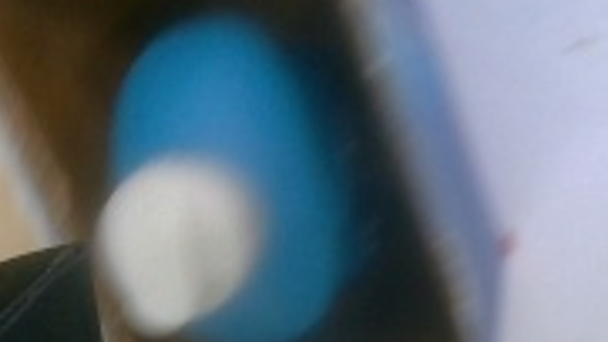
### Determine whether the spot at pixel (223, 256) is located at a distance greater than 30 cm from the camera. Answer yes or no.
no

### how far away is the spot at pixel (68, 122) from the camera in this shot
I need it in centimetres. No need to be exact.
about 23 cm

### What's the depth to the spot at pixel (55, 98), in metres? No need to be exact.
about 0.23 m

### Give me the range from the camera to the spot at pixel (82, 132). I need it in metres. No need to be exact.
about 0.24 m

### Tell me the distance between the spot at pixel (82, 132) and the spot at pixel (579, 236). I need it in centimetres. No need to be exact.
about 22 cm

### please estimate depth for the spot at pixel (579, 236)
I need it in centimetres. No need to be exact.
about 32 cm

